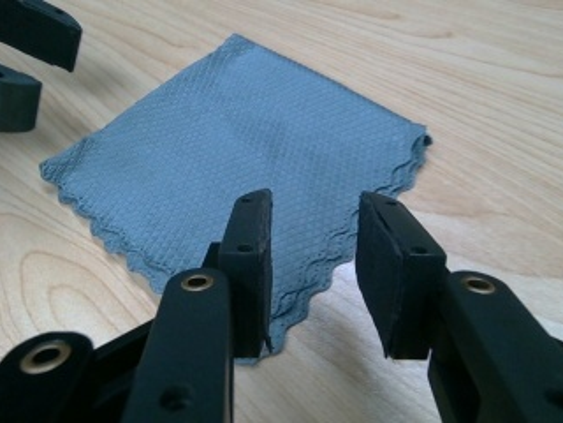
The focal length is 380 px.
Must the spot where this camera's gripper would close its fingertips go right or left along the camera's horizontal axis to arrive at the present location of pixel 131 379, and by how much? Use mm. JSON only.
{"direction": "left", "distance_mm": 35}

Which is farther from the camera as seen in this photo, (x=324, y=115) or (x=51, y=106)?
(x=51, y=106)

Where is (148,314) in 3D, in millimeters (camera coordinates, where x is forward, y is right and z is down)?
(132, -46, 35)

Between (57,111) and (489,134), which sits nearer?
(489,134)

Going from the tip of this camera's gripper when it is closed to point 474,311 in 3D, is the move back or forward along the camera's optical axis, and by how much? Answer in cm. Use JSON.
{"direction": "back", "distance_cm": 5.1}

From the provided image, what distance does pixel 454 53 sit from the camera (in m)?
0.20

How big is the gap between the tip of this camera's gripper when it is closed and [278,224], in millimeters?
34

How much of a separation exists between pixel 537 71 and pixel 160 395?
0.717ft

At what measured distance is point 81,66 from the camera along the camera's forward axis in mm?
221

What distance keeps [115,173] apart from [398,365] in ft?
0.44

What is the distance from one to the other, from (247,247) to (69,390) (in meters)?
0.04

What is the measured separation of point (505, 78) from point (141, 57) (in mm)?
196

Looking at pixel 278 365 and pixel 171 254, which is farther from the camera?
pixel 171 254

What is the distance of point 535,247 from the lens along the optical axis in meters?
0.13

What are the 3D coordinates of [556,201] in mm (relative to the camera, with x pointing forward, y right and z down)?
(144, 105, -4)

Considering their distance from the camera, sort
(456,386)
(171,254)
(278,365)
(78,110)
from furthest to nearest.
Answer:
1. (78,110)
2. (171,254)
3. (278,365)
4. (456,386)

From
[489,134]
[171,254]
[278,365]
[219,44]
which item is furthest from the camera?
[219,44]

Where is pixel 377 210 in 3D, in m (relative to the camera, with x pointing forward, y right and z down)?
(0.089, 0.022, 0.000)

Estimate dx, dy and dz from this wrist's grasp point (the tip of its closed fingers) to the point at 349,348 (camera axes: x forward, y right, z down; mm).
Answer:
(8, 12, 36)

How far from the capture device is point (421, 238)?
7.6cm

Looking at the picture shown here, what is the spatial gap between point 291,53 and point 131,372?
188 mm

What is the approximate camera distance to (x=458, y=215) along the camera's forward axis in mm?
144

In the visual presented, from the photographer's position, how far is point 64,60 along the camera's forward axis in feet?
0.57

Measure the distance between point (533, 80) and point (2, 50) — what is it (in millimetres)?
304

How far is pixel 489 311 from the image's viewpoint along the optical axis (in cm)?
6.1

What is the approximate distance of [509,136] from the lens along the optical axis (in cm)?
16.4

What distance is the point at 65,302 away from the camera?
0.449 ft
